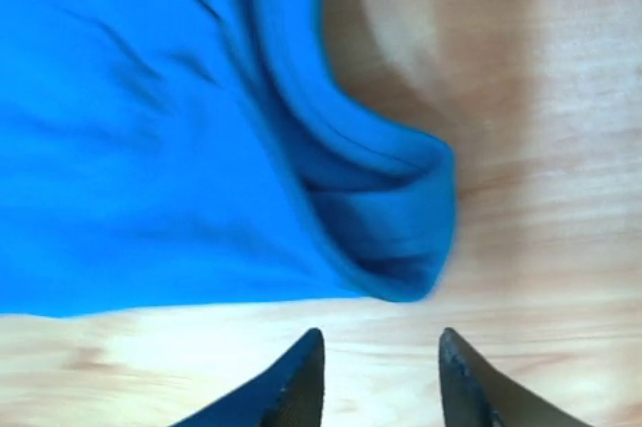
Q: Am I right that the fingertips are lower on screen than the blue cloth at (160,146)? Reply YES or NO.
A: YES.
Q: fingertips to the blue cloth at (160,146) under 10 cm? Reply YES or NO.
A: YES.
